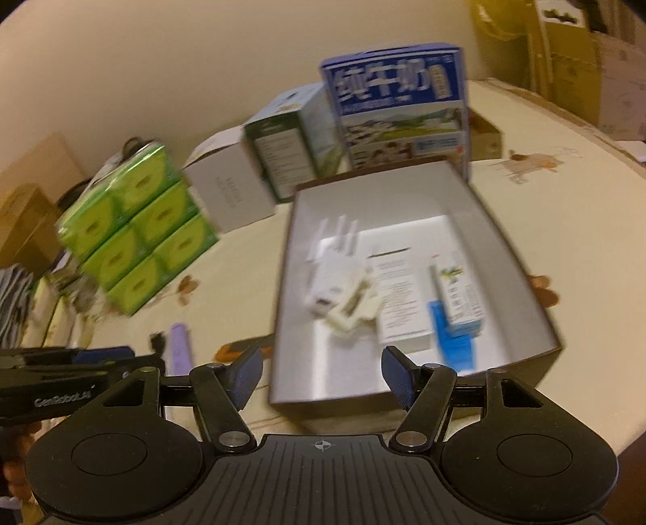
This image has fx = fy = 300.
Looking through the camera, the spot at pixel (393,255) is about 41 cm away.
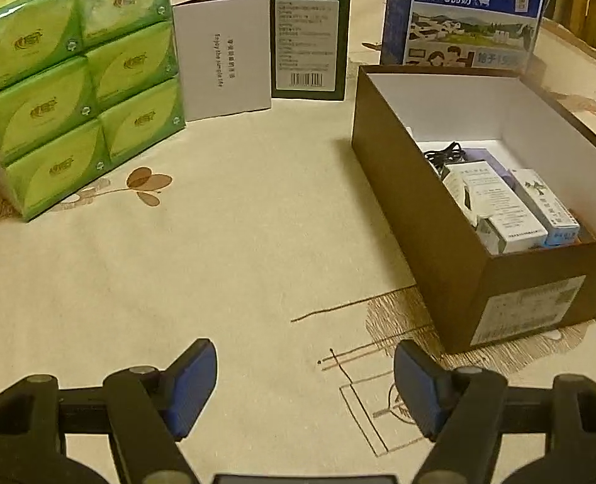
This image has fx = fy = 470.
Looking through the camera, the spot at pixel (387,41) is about 66 cm away.
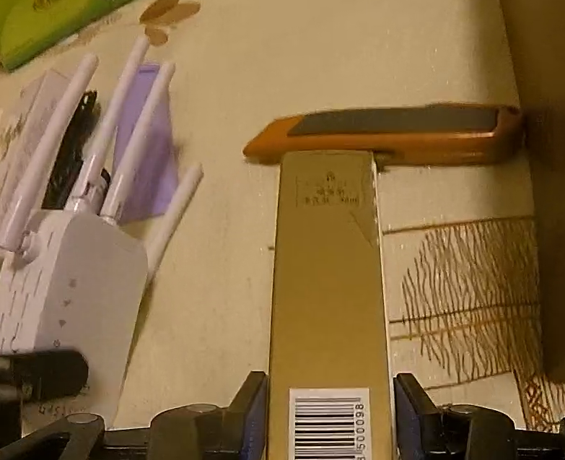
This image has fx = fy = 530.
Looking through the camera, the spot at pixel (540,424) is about 18 cm away.
